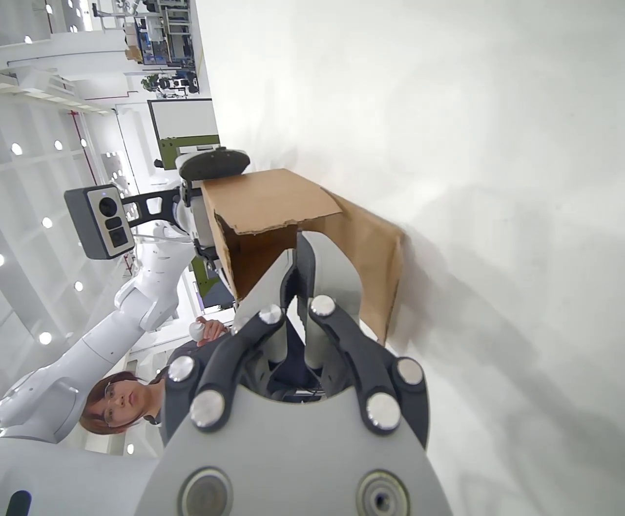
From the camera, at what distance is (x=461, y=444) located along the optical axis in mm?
103

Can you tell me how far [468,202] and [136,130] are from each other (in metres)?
7.401

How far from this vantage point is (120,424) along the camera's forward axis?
699 millimetres

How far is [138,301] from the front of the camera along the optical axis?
0.500 meters

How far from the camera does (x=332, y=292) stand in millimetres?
89

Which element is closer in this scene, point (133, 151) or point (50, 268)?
point (50, 268)

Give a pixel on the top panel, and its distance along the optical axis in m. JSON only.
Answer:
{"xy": [263, 200], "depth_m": 0.160}

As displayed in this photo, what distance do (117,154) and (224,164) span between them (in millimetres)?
7684

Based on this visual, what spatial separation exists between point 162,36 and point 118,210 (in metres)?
6.028

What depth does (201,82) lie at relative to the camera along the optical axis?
4.177 meters

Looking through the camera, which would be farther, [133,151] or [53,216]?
[133,151]

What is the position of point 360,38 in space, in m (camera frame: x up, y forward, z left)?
(0.097, 0.102, -0.028)

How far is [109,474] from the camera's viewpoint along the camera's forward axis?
11.87 inches

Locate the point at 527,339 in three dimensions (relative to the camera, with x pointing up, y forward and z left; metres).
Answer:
(-0.030, 0.068, -0.073)

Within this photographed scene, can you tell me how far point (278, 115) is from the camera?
0.214 metres

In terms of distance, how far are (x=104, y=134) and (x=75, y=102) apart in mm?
888

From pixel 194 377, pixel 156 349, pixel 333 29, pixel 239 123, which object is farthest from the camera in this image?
pixel 156 349

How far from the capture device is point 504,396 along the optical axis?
0.079 meters
